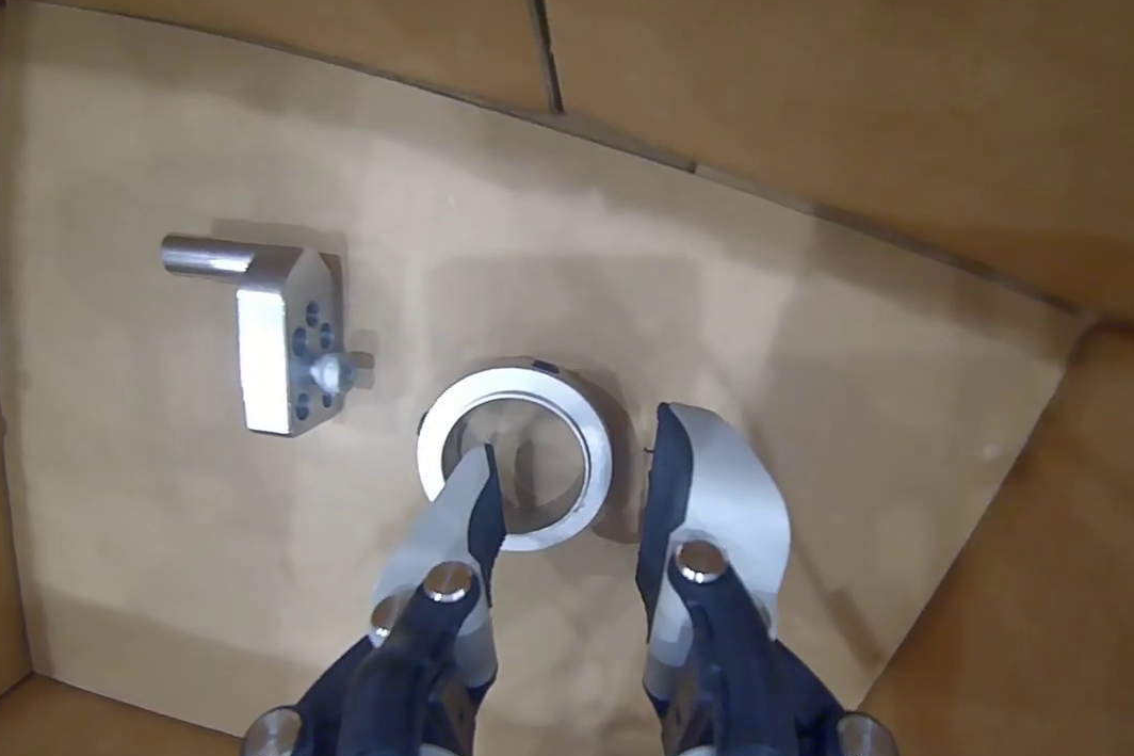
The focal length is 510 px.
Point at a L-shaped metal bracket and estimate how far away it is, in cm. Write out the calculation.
Location: (282, 336)
Endpoints: (240, 242), (330, 417)
Apparent size = √((330 − 240)² + (417 − 242)²) = 197 px
Physical size ≈ 4.4 cm
Distance = focal length × physical size ÷ apparent size = 510 × 4.4 ÷ 197 = 11.4 cm
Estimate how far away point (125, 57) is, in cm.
11.1
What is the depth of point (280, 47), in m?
0.111
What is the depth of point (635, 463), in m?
0.141
